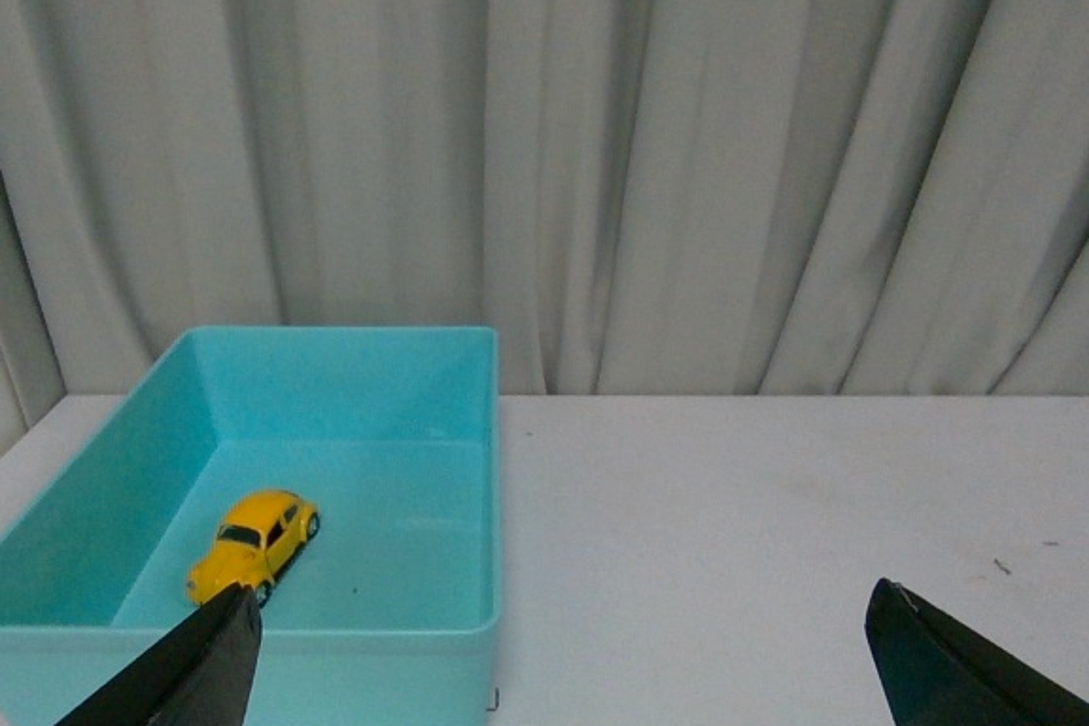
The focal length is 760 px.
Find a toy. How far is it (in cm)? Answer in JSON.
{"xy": [267, 528], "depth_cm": 44.9}
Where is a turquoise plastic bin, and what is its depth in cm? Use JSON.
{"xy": [352, 613], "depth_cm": 44.8}
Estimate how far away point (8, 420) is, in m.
0.61
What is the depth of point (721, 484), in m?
0.59
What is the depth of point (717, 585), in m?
0.48
